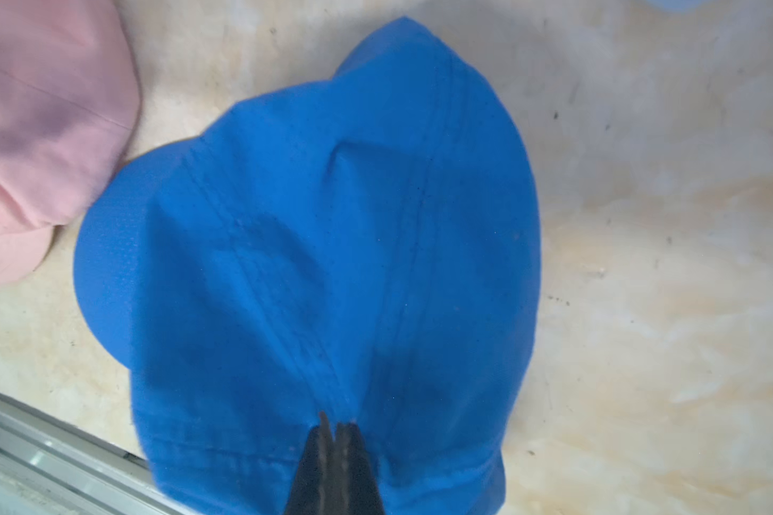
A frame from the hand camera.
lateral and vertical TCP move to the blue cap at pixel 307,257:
9 mm to the left and 33 mm up.
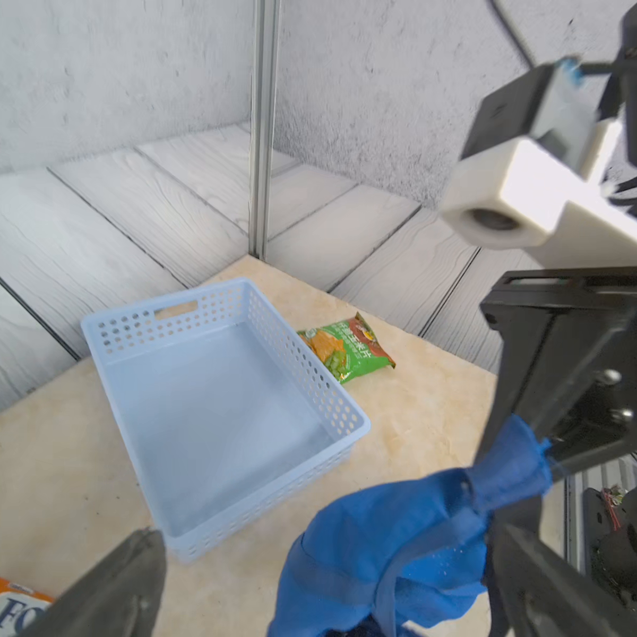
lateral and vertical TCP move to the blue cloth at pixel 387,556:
26 mm to the right and 45 mm down.
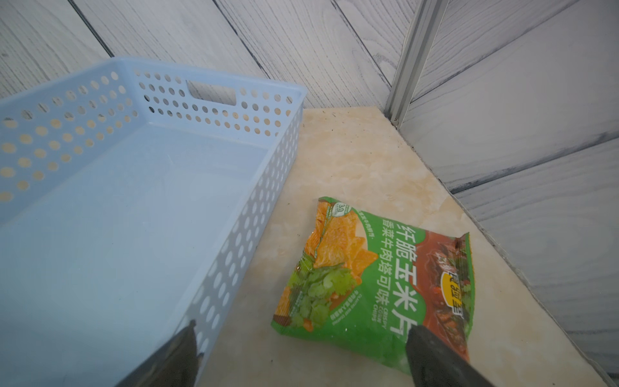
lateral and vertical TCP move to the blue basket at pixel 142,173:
185 mm to the left and 9 mm up.
